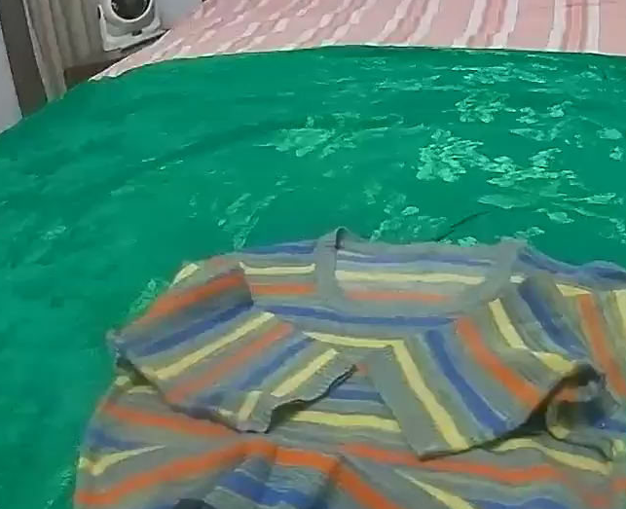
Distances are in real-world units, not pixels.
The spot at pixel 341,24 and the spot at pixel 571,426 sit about 48.0 inches from each other.
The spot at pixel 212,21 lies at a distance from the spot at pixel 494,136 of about 45.6 inches.
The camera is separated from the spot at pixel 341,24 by 53.3 inches.
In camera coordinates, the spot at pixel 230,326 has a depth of 18.6 inches.
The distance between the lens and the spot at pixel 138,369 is 16.6 inches.
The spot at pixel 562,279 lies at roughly 17.6 inches from the camera.
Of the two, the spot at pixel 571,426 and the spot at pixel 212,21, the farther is the spot at pixel 212,21.
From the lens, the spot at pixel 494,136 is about 27.7 inches away.
